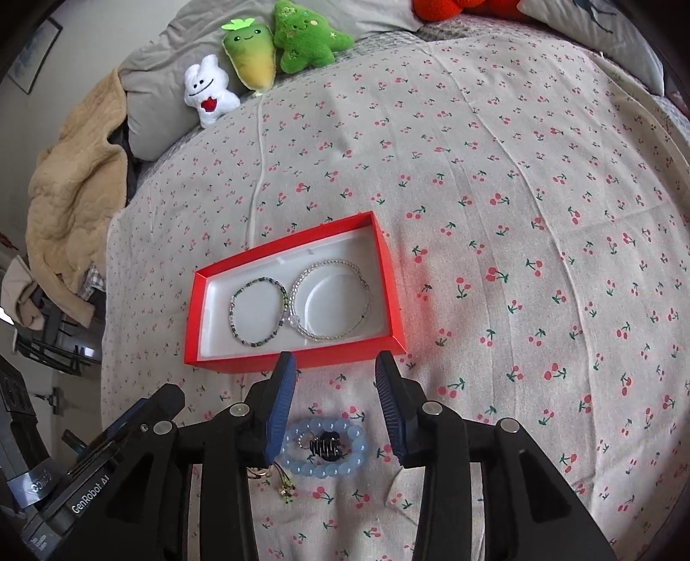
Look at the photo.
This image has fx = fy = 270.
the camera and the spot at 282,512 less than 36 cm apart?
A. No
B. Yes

B

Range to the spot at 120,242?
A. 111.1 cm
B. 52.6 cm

B

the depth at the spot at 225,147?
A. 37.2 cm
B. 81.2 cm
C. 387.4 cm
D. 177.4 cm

A

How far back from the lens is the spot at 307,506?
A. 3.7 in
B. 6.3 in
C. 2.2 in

B

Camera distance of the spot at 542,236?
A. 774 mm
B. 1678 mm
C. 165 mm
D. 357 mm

C

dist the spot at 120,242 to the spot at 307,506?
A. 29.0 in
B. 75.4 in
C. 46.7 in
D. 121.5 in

A

